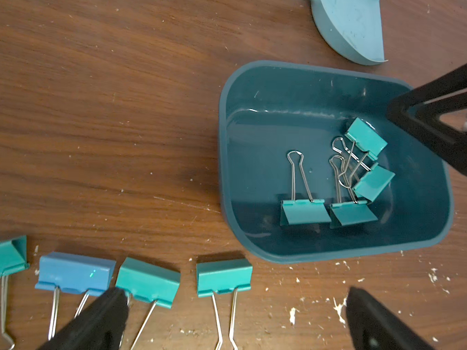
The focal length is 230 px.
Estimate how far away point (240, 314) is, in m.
0.226
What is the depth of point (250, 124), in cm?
26.5
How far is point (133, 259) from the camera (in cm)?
20.6
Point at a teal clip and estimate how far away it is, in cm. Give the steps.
Pixel: (300, 211)
Endpoints: (300, 152), (305, 223)
Apparent span = √((305 - 300)² + (223 - 152)²) = 71 px
Real span ≈ 7.8 cm
Distance from the camera = focal length · real span / apparent span = 230 · 7.8 / 71 = 25.3 cm
